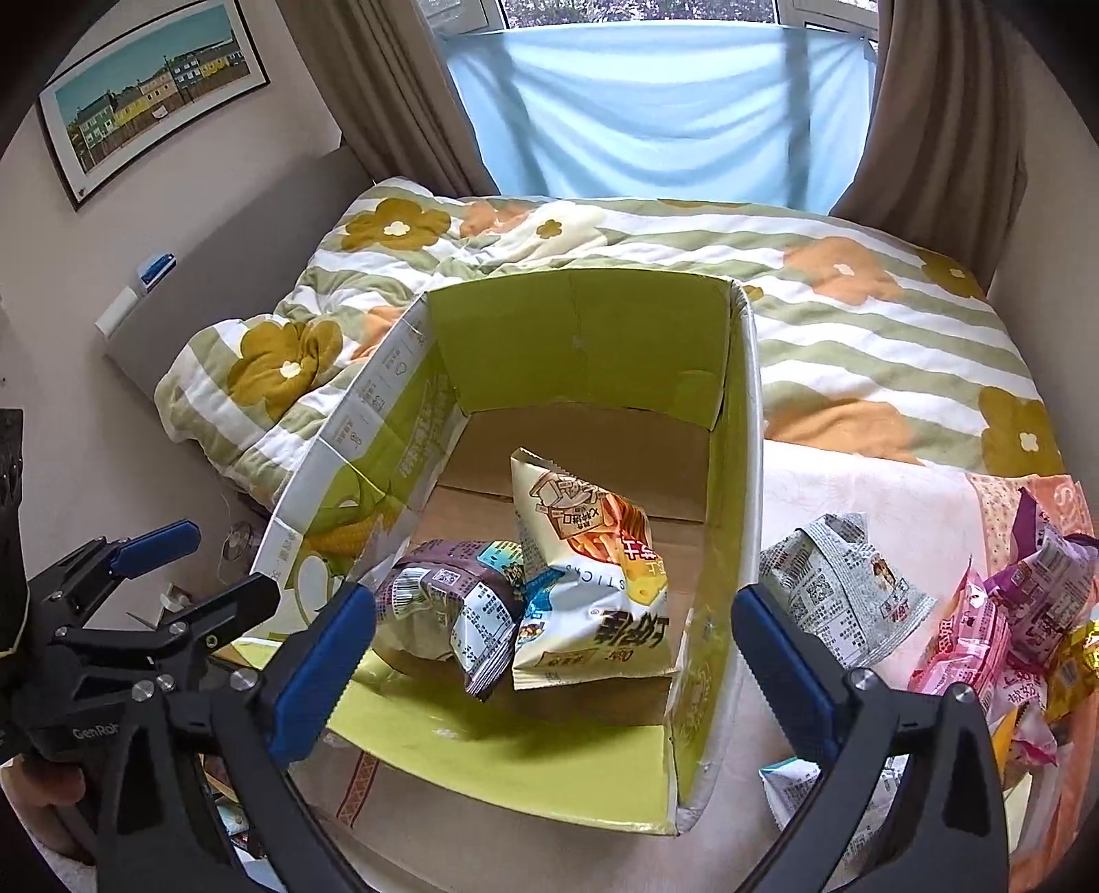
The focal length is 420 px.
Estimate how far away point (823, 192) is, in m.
0.926
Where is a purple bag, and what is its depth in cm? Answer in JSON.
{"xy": [446, 604], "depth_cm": 21.1}
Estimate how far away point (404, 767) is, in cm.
12.8
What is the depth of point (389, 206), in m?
1.002
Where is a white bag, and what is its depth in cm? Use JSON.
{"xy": [591, 584], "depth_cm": 18.6}
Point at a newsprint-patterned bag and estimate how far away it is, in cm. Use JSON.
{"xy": [838, 584], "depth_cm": 18.4}
